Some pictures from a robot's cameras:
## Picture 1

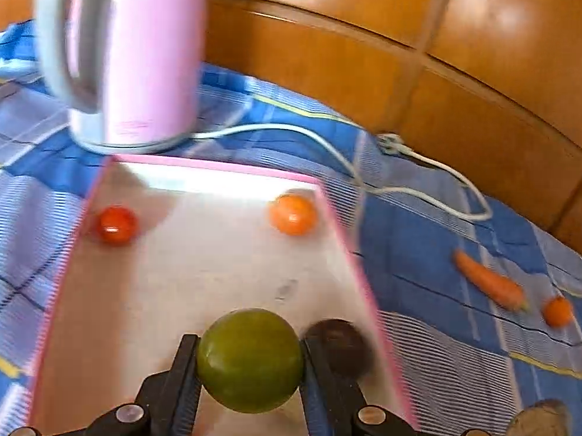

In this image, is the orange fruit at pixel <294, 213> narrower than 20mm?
No
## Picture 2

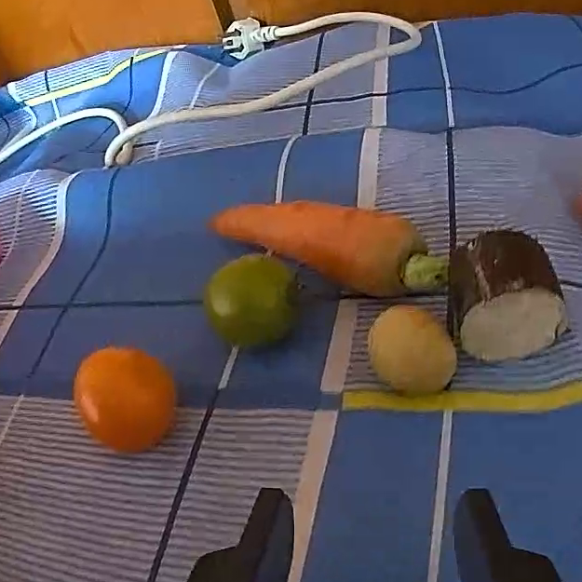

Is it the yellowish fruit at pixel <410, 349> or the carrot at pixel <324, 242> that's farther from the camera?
carrot
